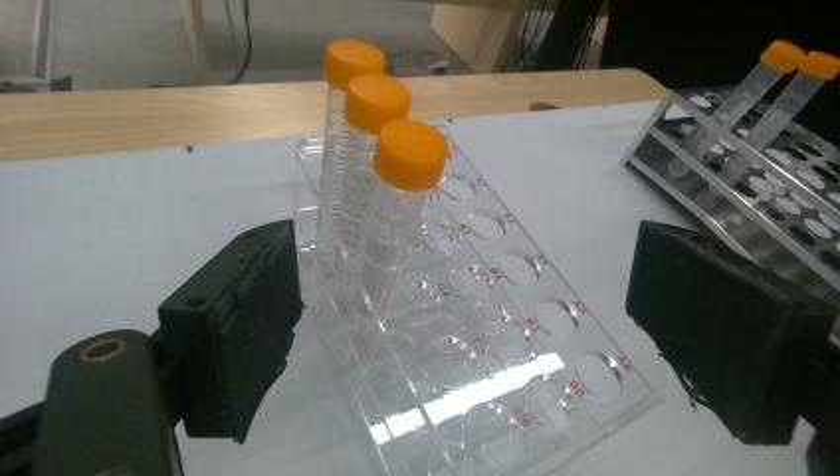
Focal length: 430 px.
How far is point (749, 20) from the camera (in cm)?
100.0
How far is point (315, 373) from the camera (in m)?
0.195
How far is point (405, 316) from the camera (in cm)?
14.5
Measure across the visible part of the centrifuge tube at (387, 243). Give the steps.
True span ≈ 6.4 cm
Endpoints: (371, 311), (418, 122)
Span in pixels = √((418 - 371)² + (311 - 122)²) = 195 px
